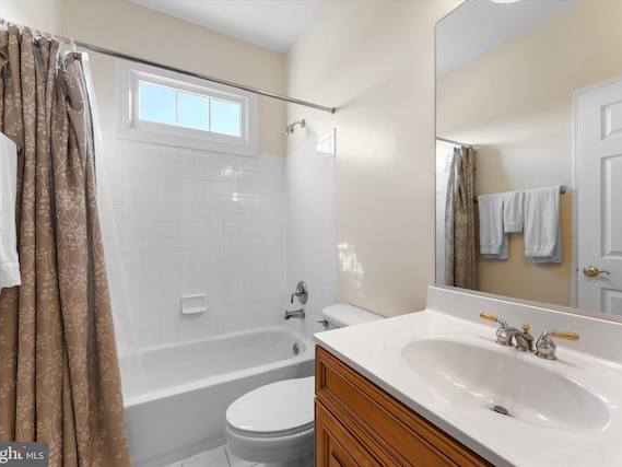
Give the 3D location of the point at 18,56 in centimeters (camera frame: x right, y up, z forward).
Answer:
(-109, 66, 108)

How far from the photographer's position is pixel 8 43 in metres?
1.07

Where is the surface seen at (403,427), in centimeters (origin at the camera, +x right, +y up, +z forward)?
(19, -39, 55)

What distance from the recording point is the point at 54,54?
1.14m

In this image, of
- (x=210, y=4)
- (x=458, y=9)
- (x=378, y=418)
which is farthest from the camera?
(x=210, y=4)

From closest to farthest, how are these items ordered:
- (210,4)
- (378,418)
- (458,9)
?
(378,418)
(458,9)
(210,4)

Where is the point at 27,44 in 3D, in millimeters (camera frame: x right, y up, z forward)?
(-1062, 712, 1084)

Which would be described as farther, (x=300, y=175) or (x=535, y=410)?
(x=300, y=175)

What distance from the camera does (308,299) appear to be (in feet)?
6.95

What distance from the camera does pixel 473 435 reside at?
0.42 meters

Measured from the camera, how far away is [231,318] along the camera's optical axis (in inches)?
90.6

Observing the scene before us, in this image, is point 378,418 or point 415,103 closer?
point 378,418

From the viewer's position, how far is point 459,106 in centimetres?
103

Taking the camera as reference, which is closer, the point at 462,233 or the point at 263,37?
the point at 462,233

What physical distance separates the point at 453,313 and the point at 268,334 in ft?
5.54

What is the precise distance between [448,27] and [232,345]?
2.37 meters

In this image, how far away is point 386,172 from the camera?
1355 millimetres

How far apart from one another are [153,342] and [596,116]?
2563 millimetres

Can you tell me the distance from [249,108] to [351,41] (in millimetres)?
1104

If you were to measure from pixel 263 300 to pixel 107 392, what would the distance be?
4.33 feet

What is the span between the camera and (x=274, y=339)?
7.64 ft

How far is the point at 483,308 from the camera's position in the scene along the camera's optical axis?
0.90m

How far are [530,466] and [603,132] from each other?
2.65ft
